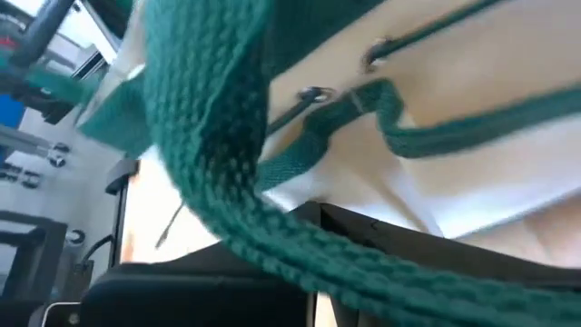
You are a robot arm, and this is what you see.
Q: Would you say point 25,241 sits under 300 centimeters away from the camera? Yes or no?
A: Yes.
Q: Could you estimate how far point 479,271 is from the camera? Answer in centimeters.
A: It's 4.5 centimeters away.
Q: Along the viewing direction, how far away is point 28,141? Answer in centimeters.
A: Approximately 268.5 centimeters.
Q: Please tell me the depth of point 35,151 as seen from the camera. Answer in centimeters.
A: I'd estimate 275.6 centimeters.
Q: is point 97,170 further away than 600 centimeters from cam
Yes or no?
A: No.
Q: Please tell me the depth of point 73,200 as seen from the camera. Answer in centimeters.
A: About 248.0 centimeters.
